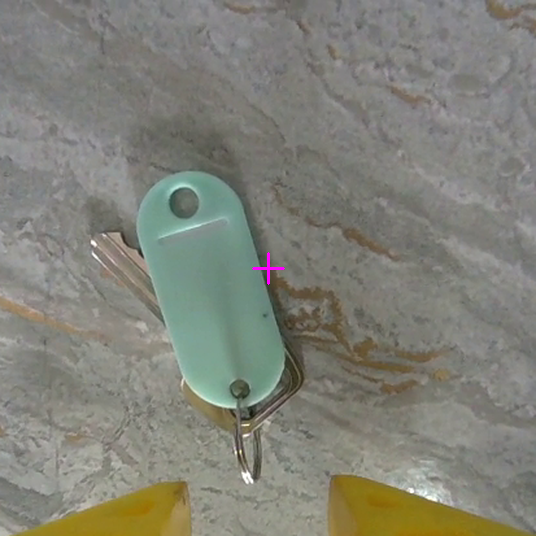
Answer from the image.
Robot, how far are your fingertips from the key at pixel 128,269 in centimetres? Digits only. 5.4
